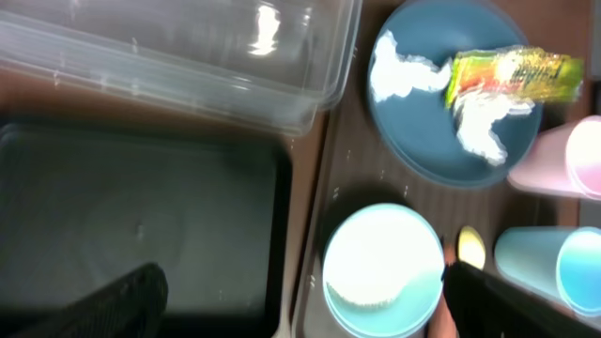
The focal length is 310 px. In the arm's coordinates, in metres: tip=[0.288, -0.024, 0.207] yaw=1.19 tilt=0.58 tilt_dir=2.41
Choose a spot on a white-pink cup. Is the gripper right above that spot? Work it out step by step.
White-pink cup: at (558, 170)
Going straight down, the gripper lands at: (254, 222)
Offset right in the picture: about 0.287 m
Offset up in the picture: about 0.052 m
Picture right, in the arm's axes = (cos(yaw), sin(yaw)) = (cos(1.19), sin(1.19)) = (0.372, 0.928)
Picture up, in the arm's axes = (-sin(yaw), cos(yaw)) = (-0.928, 0.372)
Move = offset right * picture right + offset up * picture up = 0.287 * (0.372, 0.928) + 0.052 * (-0.928, 0.372) = (0.059, 0.286) m
Goal = tip + move = (0.288, -0.024) + (0.059, 0.286) = (0.347, 0.262) m
Distance to move = sqrt(0.059^2 + 0.286^2) = 0.292 m
Lined up (within 0.02 m)? 0.292 >= 0.02, so no
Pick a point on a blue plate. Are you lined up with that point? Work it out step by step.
Blue plate: at (439, 27)
Going straight down, the gripper lands at: (254, 222)
Offset right in the picture: about 0.203 m
Offset up in the picture: about 0.218 m
Picture right, in the arm's axes = (cos(yaw), sin(yaw)) = (cos(1.19), sin(1.19)) = (0.372, 0.928)
Picture up, in the arm's axes = (-sin(yaw), cos(yaw)) = (-0.928, 0.372)
Move = offset right * picture right + offset up * picture up = 0.203 * (0.372, 0.928) + 0.218 * (-0.928, 0.372) = (-0.127, 0.269) m
Goal = tip + move = (0.288, -0.024) + (-0.127, 0.269) = (0.161, 0.245) m
Distance to move = sqrt((-0.127)^2 + 0.269^2) = 0.297 m
Lined up (within 0.02 m)? 0.297 >= 0.02, so no
